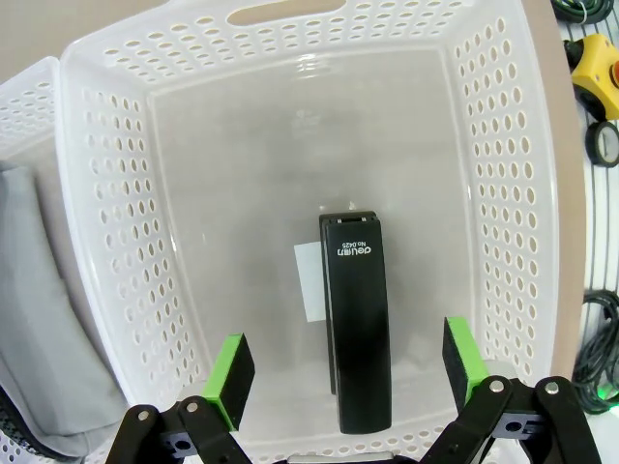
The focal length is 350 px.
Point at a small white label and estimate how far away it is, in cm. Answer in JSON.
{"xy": [311, 283], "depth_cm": 21.1}
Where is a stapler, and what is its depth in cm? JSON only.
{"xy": [356, 323], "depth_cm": 16.7}
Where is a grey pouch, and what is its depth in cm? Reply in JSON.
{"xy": [39, 319], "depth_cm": 18.2}
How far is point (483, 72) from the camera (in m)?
0.154
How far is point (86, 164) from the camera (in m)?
0.136
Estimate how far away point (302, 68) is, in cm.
18.6
